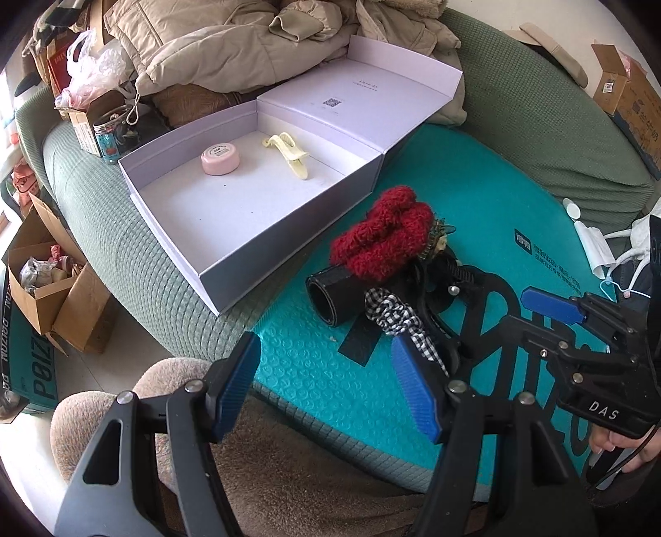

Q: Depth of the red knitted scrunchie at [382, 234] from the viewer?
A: Depth: 18.4cm.
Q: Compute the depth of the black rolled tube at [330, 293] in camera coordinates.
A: I'd say 16.8cm.
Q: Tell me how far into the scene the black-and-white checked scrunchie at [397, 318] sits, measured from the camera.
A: Its depth is about 17.8cm.
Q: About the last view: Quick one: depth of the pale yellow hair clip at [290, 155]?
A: 27.4cm or so.
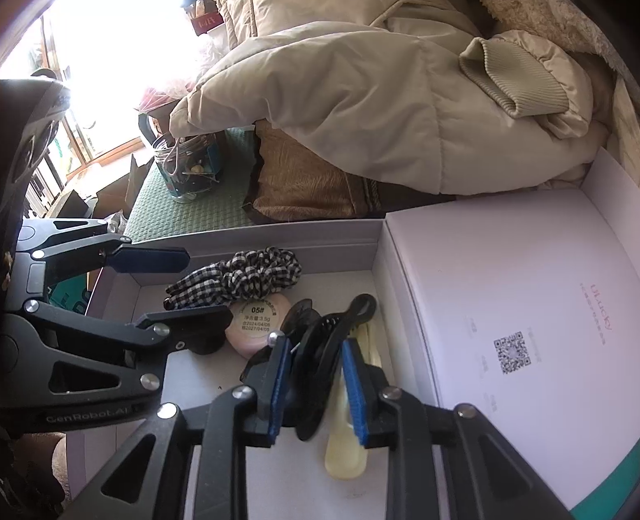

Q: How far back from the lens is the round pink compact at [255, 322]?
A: Approximately 15.6cm.
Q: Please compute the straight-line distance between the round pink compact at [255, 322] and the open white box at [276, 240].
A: About 5.9cm.
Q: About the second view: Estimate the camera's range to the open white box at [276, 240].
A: Roughly 17.6cm from the viewpoint.
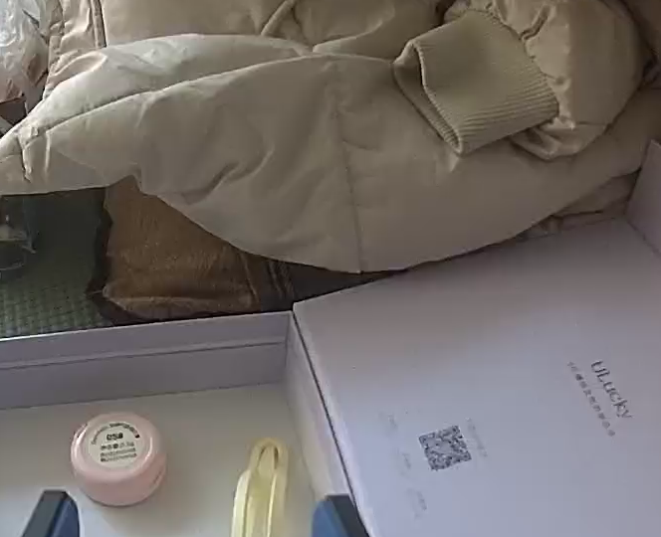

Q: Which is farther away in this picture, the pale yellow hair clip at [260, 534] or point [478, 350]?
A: Point [478, 350] is deeper.
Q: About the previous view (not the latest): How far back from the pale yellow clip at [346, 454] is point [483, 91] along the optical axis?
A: Point [483, 91] is farther by 2.0cm.
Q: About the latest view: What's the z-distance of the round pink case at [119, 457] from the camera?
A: The depth is 28.0cm.
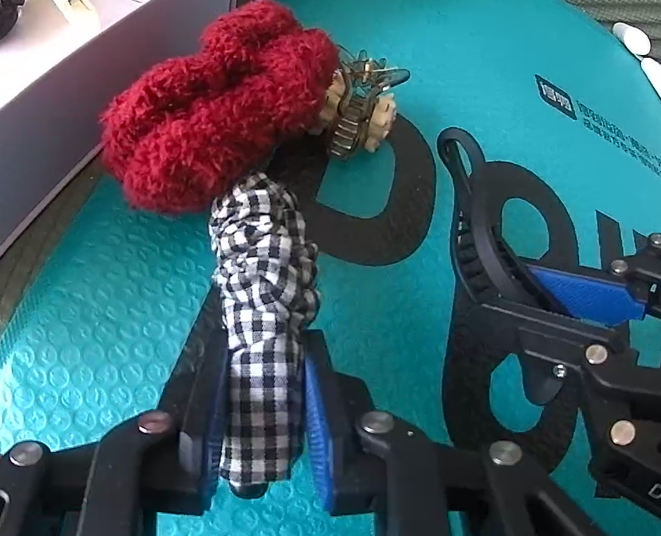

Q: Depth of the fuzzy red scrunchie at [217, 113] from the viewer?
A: Somewhere near 11.6cm.
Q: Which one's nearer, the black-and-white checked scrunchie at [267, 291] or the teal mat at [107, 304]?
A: It looks like the black-and-white checked scrunchie is nearer.
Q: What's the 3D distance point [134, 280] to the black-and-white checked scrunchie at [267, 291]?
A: 6.3cm
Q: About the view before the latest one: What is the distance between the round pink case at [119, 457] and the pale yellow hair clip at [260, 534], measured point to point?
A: Around 8.5cm.
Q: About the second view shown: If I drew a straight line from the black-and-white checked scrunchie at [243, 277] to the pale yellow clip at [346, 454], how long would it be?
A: About 11.8cm.
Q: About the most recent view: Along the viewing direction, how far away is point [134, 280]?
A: The camera is 14.3cm from point [134, 280].
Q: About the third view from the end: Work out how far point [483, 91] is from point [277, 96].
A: That's roughly 14.0cm.
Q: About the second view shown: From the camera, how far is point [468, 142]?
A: Roughly 12.5cm from the viewpoint.
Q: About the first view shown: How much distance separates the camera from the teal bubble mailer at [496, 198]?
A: It's 35.2cm away.
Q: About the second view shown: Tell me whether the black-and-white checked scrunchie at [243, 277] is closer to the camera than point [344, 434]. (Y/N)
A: N
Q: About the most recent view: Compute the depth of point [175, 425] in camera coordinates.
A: 7.9cm from the camera.
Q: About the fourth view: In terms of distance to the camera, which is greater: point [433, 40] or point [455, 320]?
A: My answer is point [433, 40].
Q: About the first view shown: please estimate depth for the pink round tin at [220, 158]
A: About 26.7cm from the camera.
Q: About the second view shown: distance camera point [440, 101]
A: Depth: 12.0cm.
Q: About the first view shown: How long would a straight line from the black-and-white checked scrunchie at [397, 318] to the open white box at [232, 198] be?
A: 21.0cm or so.
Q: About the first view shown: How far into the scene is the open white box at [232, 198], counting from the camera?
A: The open white box at [232, 198] sits about 26.1cm away.
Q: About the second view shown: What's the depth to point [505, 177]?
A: Looks like 13.4cm.
